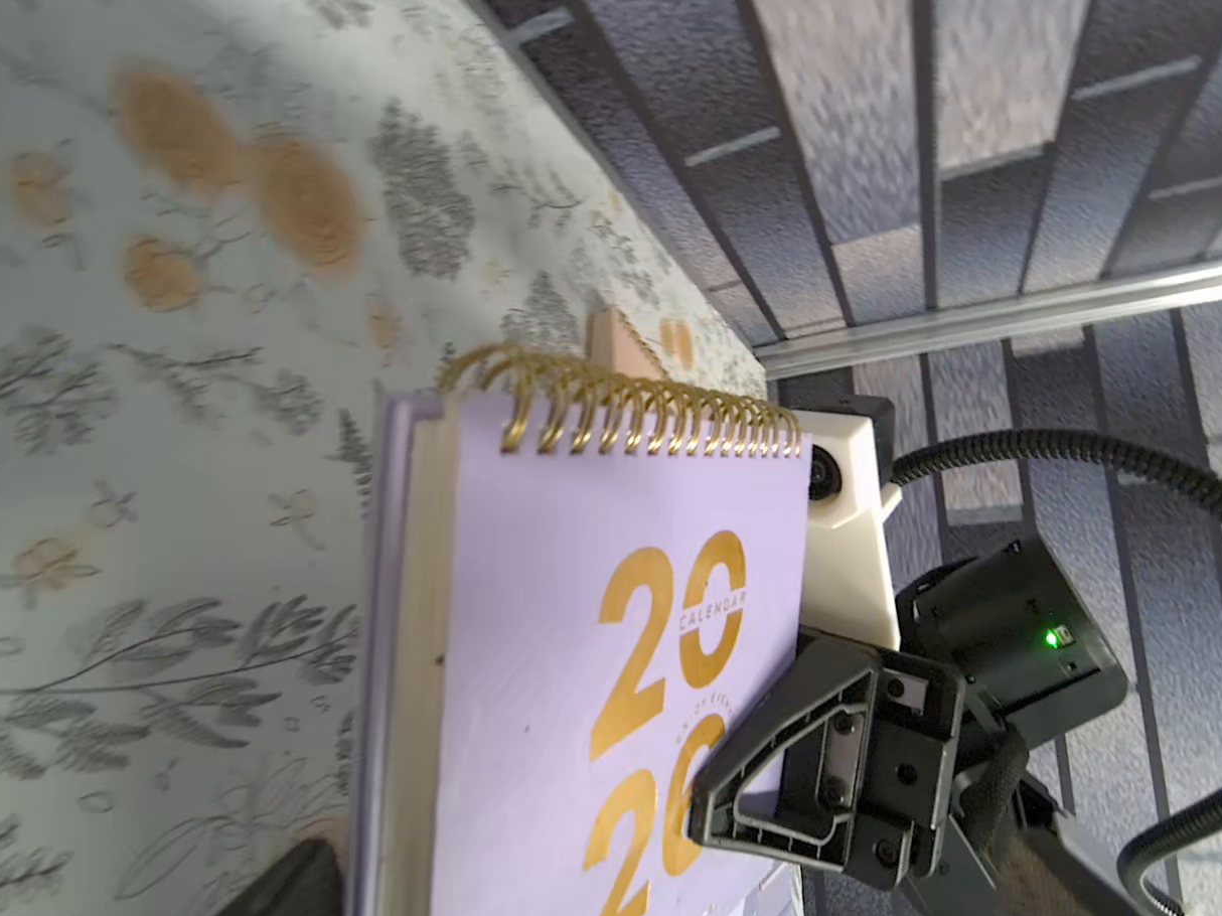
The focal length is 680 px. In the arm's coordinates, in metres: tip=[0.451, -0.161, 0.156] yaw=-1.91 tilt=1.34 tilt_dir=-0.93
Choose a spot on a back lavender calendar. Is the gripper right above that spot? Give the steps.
Back lavender calendar: at (584, 631)
Where the gripper would land: (497, 862)
Error right in the image ≈ 0.006 m
Error up in the image ≈ 0.035 m
Image right, in the arm's axes = (cos(yaw), sin(yaw)) = (cos(-1.91), sin(-1.91)) = (-0.333, -0.943)
Image up, in the arm's axes = (-sin(yaw), cos(yaw)) = (0.943, -0.333)
Move = error right * image right + error up * image up = 0.006 * (-0.333, -0.943) + 0.035 * (0.943, -0.333) = (0.031, -0.017) m
New position = tip + move = (0.451, -0.161) + (0.031, -0.017) = (0.482, -0.178) m
Distance to move = sqrt(0.031^2 + (-0.017)^2) = 0.035 m
Lined up (within 0.02 m)? 0.035 >= 0.02, so no
